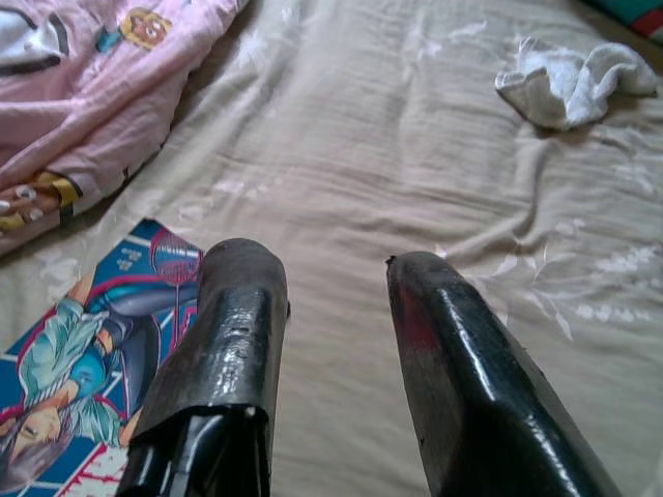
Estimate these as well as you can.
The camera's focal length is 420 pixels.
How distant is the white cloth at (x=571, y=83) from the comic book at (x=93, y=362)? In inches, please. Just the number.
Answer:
23.5
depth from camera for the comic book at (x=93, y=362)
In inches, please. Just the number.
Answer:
11.8
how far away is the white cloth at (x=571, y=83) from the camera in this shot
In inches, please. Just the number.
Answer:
20.4
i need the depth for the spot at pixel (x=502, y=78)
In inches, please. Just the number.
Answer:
21.5
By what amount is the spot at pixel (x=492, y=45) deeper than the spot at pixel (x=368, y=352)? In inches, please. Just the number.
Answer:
10.0
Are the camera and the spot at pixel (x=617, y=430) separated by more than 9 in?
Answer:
Yes.
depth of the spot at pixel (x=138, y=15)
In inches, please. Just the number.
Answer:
20.5
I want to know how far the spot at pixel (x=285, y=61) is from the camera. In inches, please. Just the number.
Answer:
20.8
